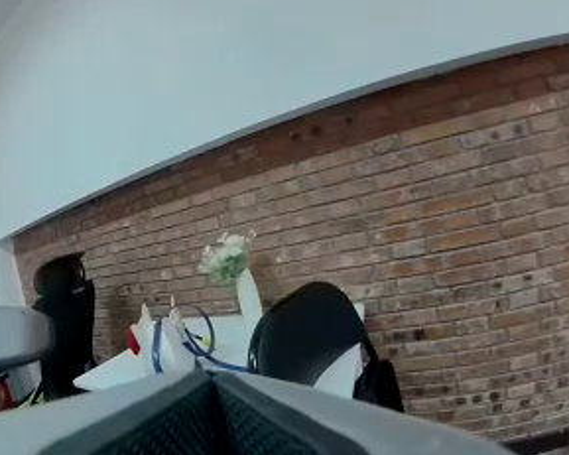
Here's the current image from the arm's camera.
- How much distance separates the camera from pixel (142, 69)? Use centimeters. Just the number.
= 104.5
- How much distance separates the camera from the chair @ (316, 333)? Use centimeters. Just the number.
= 61.7
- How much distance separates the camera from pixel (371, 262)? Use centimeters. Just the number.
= 101.7
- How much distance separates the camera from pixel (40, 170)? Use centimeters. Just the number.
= 130.4
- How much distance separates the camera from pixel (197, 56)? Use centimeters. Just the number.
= 97.1
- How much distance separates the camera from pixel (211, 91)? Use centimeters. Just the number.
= 97.1
